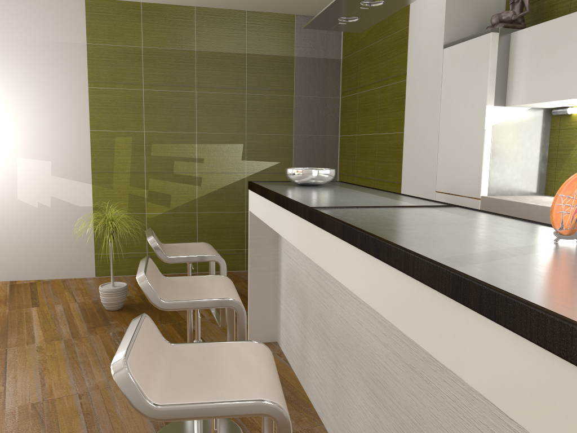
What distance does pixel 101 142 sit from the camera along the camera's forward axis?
5002 millimetres

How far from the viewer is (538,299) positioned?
799 mm

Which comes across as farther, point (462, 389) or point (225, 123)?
point (225, 123)

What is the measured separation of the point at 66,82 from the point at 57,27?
1.69 ft

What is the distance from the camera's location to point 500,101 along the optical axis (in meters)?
3.04

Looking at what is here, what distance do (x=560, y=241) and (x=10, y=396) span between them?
278 centimetres

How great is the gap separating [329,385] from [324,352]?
0.16 m

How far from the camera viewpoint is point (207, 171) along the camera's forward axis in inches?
208

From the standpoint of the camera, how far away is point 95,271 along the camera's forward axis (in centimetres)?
516

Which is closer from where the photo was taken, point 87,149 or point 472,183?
point 472,183

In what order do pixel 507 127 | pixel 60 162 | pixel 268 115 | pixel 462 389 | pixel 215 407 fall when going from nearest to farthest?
pixel 215 407, pixel 462 389, pixel 507 127, pixel 60 162, pixel 268 115

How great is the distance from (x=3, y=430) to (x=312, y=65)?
14.2 feet

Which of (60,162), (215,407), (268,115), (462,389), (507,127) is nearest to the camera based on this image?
(215,407)

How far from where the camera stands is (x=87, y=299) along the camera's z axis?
4.42m

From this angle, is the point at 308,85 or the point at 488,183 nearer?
the point at 488,183

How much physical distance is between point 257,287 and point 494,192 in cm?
166

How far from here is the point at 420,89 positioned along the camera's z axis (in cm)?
380

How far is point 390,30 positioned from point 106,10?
273cm

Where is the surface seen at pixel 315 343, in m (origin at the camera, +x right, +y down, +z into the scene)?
(0.14, 0.66, 2.61)

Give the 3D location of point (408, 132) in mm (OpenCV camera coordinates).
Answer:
(958, -669, 3997)

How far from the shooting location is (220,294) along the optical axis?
83.7 inches

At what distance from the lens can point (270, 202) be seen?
267 cm

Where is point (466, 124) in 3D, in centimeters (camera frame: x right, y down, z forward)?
(115, -59, 322)
